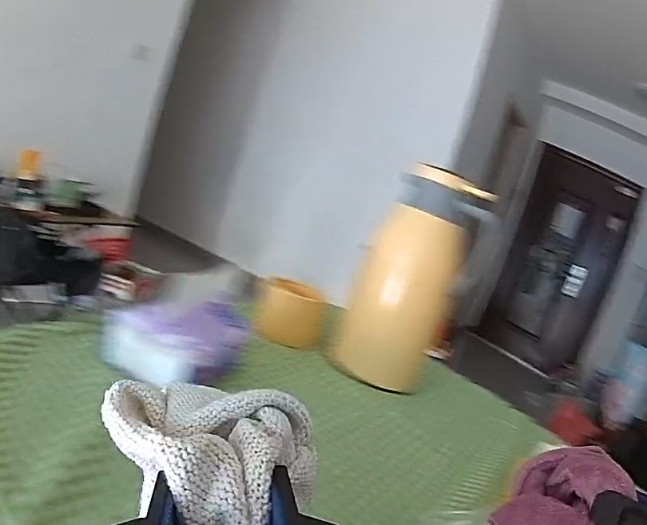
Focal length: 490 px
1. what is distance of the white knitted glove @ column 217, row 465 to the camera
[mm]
114 mm
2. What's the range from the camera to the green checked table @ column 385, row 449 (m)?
0.519 m
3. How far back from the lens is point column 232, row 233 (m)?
3.816 m
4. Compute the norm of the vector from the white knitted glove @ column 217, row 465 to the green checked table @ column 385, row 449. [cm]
44.5 cm
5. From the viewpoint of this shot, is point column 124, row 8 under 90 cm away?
No
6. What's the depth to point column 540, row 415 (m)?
3.420 m
